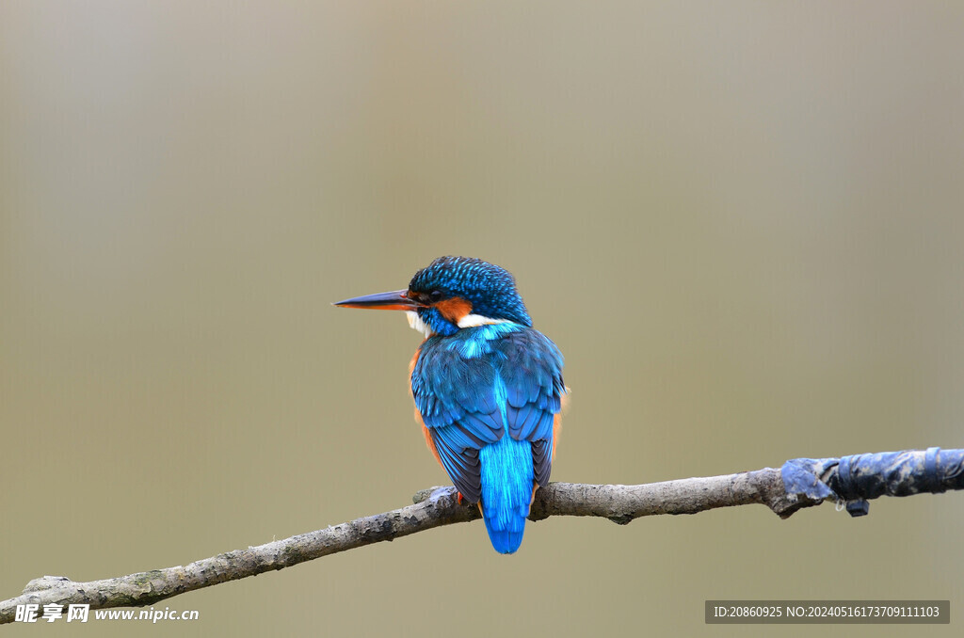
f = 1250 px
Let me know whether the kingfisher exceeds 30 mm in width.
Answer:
Yes
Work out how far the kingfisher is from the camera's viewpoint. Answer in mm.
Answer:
About 517 mm
